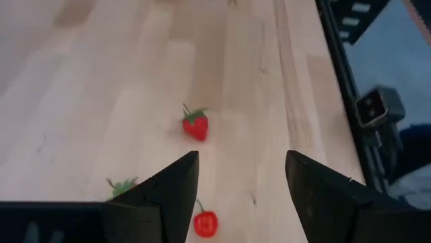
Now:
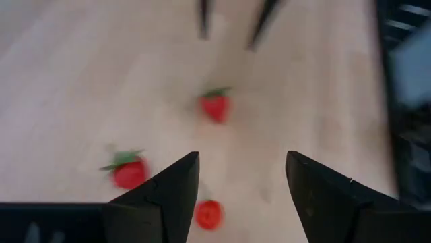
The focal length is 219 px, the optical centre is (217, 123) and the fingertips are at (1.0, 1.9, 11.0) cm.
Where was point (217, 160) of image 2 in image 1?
[207, 175]
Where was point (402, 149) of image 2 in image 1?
[365, 134]
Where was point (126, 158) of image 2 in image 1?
[123, 188]
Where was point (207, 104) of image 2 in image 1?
[190, 126]
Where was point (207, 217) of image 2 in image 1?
[204, 226]
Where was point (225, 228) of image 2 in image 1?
[222, 235]
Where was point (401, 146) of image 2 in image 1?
[362, 133]
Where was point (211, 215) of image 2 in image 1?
[208, 224]
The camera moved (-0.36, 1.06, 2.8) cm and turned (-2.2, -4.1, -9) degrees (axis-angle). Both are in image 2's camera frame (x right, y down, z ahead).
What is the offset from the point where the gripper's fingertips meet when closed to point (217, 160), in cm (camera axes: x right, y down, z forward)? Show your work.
Same point in image 1: (207, 175)
Lens distortion: small
Without the rotation = (207, 175) rotated by (2.2, 4.1, 9) degrees = (215, 165)
Parallax in y = 165 - 160 = 5 px, too small to triangulate
Depth by eye ≈ 23.0 cm
Right of the camera = (x - centre x) × depth / focal length = (217 - 217) × 23.0 / 219 = 0.0 cm
Down from the camera = (y - centre y) × depth / focal length = (160 - 123) × 23.0 / 219 = 3.9 cm
From the fingertips = (right, down, depth) - fingertips = (0.0, 3.9, 23.0) - (1.0, 1.9, 11.0) = (-1.0, 2.0, 12.0) cm
Between the fingers? no
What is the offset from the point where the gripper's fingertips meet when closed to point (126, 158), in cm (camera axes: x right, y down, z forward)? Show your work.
Same point in image 1: (123, 188)
Lens distortion: small
Without the rotation = (123, 188) rotated by (2.2, 4.1, 9) degrees = (134, 164)
Parallax in x = 134 - 126 = 8 px, too small to triangulate
Depth by eye ≈ 20.2 cm
Right of the camera = (x - centre x) × depth / focal length = (126 - 217) × 20.2 / 219 = -8.4 cm
Down from the camera = (y - centre y) × depth / focal length = (158 - 123) × 20.2 / 219 = 3.2 cm
From the fingertips = (right, down, depth) - fingertips = (-8.4, 3.2, 20.2) - (1.0, 1.9, 11.0) = (-9.4, 1.3, 9.2) cm
Between the fingers? no
